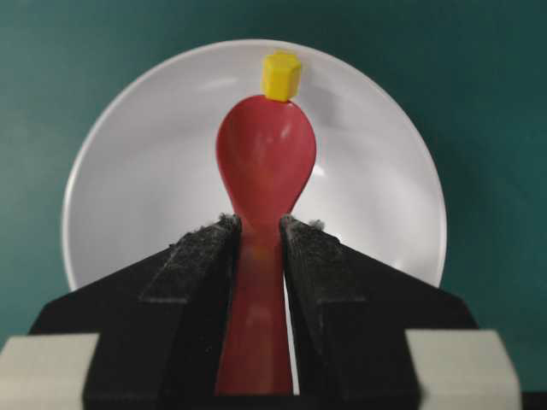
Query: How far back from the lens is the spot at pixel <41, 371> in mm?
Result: 73
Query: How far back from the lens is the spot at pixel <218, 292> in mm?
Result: 115
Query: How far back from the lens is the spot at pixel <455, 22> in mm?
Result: 282
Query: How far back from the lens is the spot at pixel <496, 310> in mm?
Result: 277
